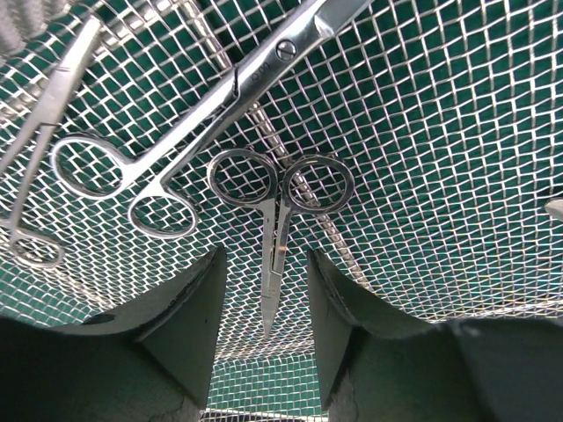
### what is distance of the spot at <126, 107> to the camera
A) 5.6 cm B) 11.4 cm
B

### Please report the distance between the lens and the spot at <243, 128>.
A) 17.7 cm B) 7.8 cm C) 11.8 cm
C

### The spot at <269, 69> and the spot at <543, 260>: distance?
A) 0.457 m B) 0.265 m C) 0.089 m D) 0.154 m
D

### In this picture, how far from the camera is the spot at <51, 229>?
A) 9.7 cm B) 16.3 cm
B

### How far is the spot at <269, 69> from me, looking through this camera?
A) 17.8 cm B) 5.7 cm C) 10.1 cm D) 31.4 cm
C

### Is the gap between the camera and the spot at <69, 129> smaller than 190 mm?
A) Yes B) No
A

